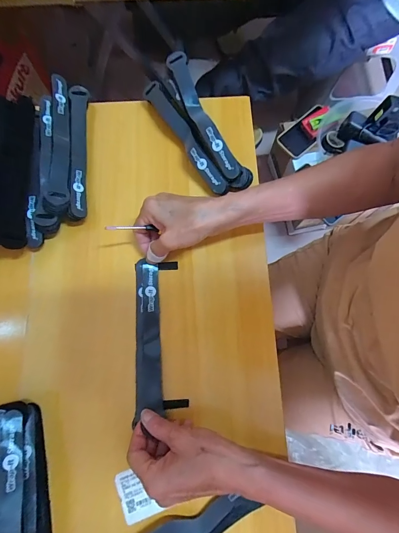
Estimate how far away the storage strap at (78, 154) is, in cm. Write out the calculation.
Edge pixels: (78, 85), (78, 221)
Actual size ~ 18.3 cm
Size in the image = 221 - 85 = 136 px
Focal length ~ 290 px
Distance from the camera = focal length * actual size / size in the image = 290 * 18.3 / 136 = 39.0 cm
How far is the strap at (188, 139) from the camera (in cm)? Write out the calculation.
Edge pixels: (148, 85), (225, 192)
Actual size ~ 17.4 cm
Size in the image = sqrt((225 - 148)**2 + (192 - 85)**2) = 132 px
Distance from the camera = focal length * actual size / size in the image = 290 * 17.4 / 132 = 38.2 cm
